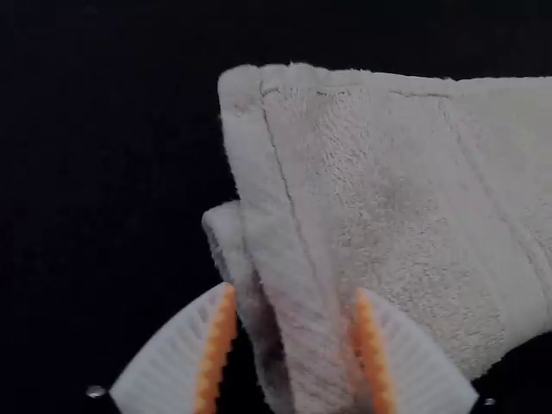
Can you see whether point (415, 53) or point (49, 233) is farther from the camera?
point (415, 53)
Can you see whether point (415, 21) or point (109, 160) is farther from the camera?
point (415, 21)
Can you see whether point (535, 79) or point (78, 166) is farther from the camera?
point (535, 79)
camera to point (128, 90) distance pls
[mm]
180
